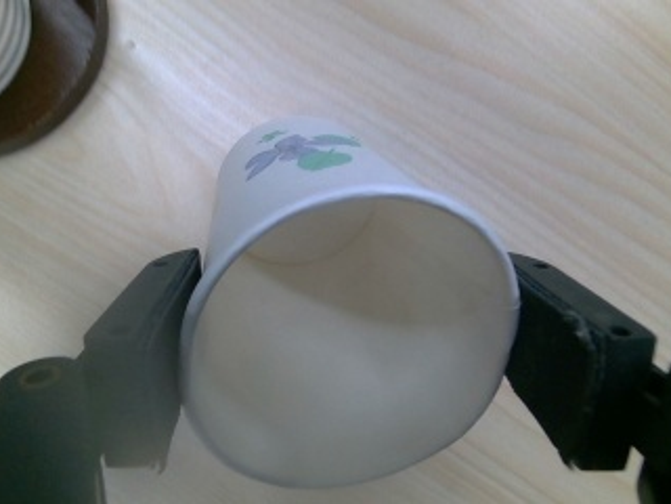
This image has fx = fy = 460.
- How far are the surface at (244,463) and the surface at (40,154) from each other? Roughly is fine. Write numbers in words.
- fourteen centimetres
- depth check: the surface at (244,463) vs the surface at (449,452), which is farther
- the surface at (449,452)
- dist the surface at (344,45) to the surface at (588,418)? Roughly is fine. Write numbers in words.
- sixteen centimetres
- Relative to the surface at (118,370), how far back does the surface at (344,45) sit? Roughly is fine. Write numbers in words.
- twelve centimetres
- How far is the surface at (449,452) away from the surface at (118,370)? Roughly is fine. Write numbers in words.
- sixteen centimetres
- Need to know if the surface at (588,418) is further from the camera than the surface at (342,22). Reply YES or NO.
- NO
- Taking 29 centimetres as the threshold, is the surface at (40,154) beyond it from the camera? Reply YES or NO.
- NO
